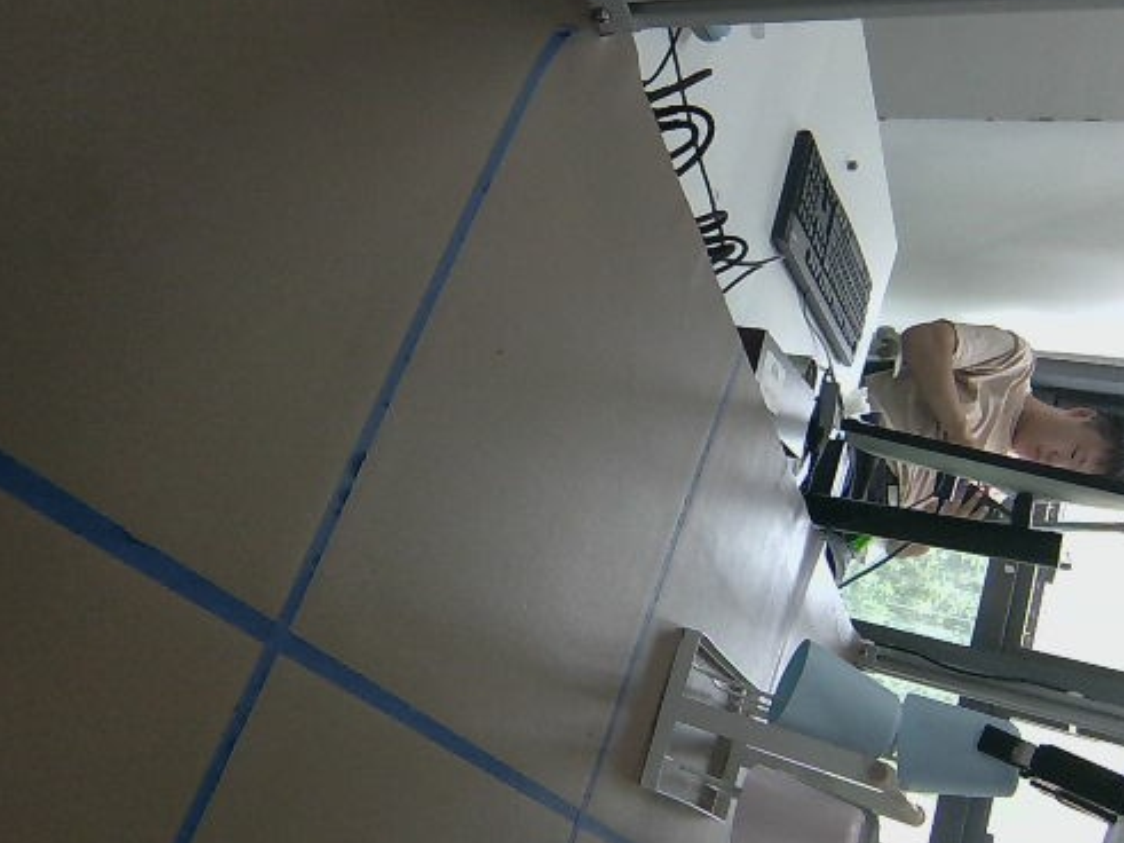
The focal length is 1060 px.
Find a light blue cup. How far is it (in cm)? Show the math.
Location: (832, 702)
Edges: (824, 741), (854, 667)
Span in pixels = sqrt((854 - 824)^2 + (741 - 667)^2) = 80 px
Actual span: about 6.2 cm
Distance from the camera = focal length * actual span / span in pixels = 1060 * 6.2 / 80 = 82.2 cm
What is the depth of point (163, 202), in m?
0.362
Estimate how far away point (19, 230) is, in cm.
31.8
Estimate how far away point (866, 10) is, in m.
0.507
